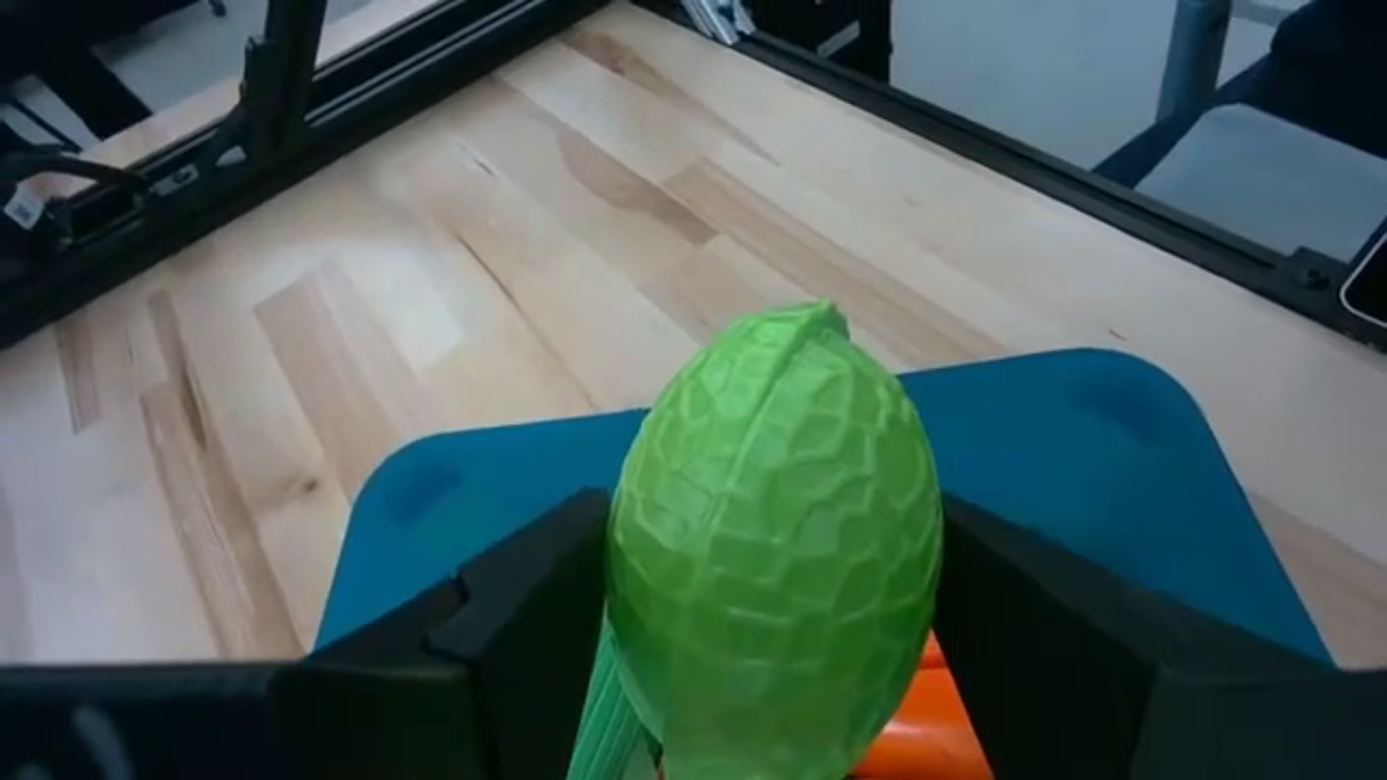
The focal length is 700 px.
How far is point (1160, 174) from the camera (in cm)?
56.5
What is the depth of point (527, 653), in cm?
7.1
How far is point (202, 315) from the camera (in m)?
0.338
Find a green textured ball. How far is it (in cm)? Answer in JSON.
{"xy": [776, 534], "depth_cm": 8.4}
